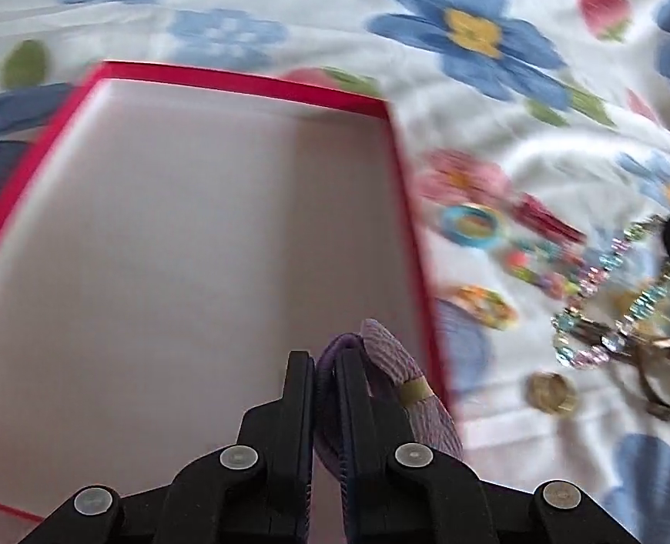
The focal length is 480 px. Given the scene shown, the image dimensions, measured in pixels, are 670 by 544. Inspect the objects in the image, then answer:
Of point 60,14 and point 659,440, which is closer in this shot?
point 659,440

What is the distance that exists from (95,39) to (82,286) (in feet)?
0.92

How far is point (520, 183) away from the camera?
0.36m

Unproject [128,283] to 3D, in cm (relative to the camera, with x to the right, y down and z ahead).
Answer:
(-9.8, 0.6, 21.1)

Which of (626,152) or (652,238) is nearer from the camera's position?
(652,238)

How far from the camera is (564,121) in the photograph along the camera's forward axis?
45.9 cm

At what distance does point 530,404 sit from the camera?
22.6cm

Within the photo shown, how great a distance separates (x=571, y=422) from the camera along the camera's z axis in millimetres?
223

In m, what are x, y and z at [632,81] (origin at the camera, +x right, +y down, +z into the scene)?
(0.489, -0.302, 0.618)

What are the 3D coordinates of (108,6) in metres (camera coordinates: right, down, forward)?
(-0.219, -0.255, 0.370)

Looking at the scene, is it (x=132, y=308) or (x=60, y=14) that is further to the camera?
(x=60, y=14)

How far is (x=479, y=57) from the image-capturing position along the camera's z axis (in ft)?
1.65

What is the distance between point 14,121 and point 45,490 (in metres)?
0.25

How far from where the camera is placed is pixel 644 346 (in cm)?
26.4

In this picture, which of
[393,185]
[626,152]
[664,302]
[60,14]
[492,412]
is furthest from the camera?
[626,152]

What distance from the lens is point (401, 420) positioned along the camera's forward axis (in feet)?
0.32

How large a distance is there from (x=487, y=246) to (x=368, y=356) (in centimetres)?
20.5

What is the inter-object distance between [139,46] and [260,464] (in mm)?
403

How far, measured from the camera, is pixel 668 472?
203mm

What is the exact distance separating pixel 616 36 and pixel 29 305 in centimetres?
82.5

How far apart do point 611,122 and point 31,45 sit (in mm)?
666

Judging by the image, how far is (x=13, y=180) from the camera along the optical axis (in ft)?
0.64

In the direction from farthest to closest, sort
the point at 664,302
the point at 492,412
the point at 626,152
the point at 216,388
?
the point at 626,152 > the point at 664,302 > the point at 492,412 > the point at 216,388
